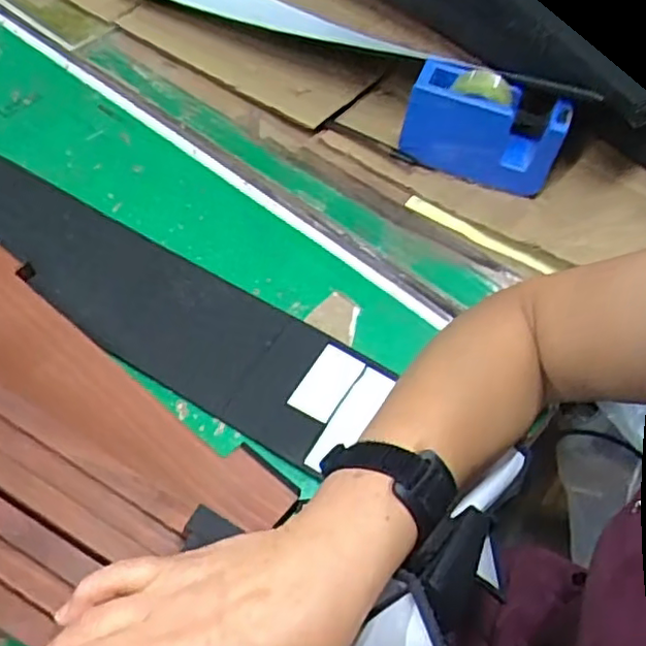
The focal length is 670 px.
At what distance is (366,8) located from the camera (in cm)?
74.8

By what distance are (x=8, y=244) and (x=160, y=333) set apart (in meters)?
0.145

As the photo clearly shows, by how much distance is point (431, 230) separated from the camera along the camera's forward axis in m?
0.567

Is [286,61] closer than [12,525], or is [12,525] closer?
[12,525]

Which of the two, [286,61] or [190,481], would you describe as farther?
[286,61]

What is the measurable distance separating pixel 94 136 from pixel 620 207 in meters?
0.474

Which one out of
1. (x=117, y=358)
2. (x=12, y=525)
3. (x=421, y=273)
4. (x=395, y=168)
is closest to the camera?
(x=12, y=525)

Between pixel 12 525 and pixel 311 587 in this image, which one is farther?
pixel 12 525

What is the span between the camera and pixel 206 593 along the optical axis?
0.996 feet

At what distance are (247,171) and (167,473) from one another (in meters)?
0.292

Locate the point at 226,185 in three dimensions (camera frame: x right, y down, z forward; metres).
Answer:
(-0.085, -0.122, 0.591)

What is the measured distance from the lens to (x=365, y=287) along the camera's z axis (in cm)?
53.3

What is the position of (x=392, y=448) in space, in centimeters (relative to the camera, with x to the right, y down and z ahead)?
(3.7, 6.7, 35.7)

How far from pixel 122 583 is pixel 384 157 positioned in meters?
0.422

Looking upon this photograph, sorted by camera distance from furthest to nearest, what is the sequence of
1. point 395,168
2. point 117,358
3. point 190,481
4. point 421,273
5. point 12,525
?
point 395,168
point 421,273
point 117,358
point 190,481
point 12,525

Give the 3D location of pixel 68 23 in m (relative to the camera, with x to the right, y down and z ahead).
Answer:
(-0.264, -0.311, 0.693)

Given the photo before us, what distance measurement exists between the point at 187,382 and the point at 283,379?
0.220 feet

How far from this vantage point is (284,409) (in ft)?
1.518

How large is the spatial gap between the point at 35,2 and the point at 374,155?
1.337 feet

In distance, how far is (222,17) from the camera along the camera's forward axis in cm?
64.6

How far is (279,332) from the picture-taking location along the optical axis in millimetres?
494

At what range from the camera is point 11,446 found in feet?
1.236

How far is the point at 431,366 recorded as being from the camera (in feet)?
1.329
